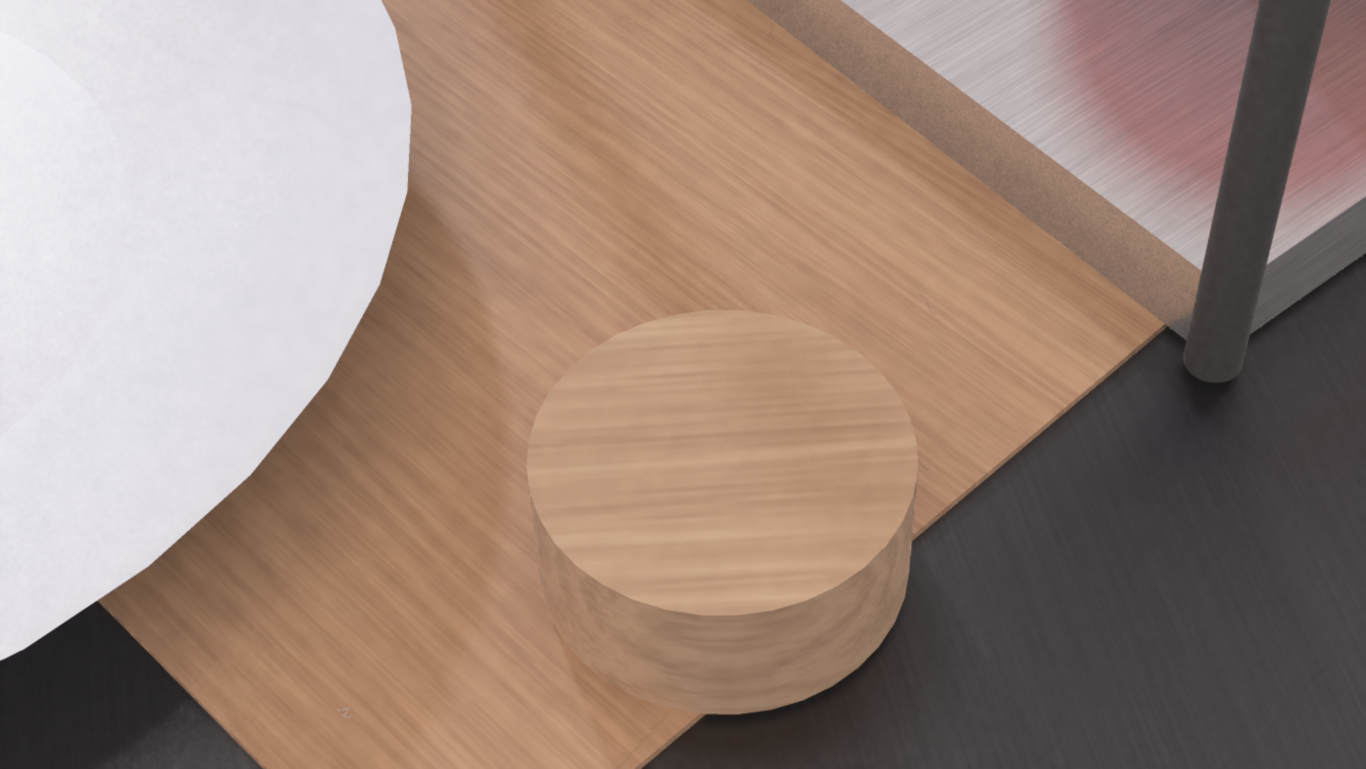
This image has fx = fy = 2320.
### What's the camera's distance to the cylinder seen at <723, 509> (inches)?
11.3 inches

### Point <795, 13> — depth (inches)?
14.7 inches

### What's the additional depth of point <40, 124> compared with point <1281, 602> (inches)?
2.3 inches

